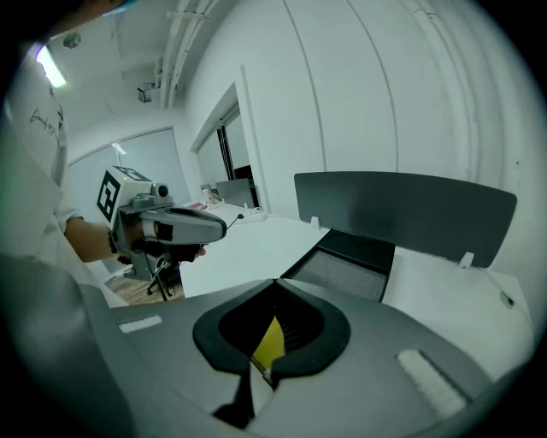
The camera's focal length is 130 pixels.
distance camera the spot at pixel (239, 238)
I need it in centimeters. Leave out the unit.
63.2
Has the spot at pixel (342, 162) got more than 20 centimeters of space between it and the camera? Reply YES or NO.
YES.
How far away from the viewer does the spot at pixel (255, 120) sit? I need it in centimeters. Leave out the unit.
73.2
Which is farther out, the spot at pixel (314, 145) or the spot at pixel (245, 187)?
spot at pixel (245, 187)
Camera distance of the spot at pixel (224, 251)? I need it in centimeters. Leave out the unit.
54.7
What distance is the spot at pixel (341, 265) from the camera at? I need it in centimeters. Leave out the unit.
28.5
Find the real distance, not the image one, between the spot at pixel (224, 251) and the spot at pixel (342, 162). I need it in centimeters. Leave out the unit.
64.6
